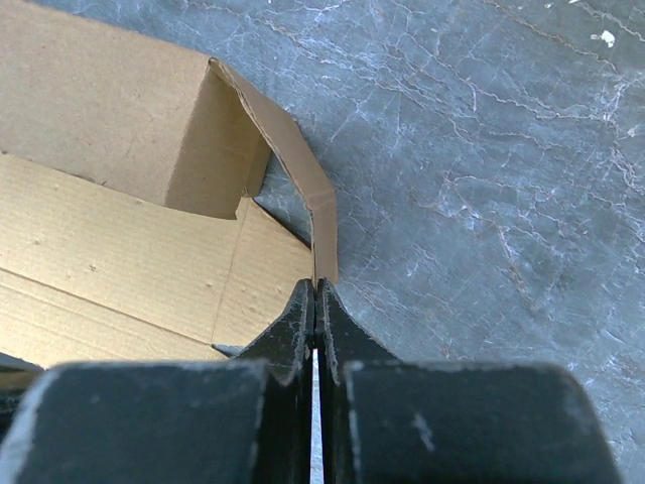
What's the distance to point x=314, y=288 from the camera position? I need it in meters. 0.146 meters.
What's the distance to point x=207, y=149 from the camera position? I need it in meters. 0.137 meters.
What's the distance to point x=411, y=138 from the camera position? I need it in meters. 0.203 meters.
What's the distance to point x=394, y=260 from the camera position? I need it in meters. 0.211 meters.
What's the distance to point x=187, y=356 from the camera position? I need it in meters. 0.236 meters.
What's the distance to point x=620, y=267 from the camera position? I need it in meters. 0.195 meters.
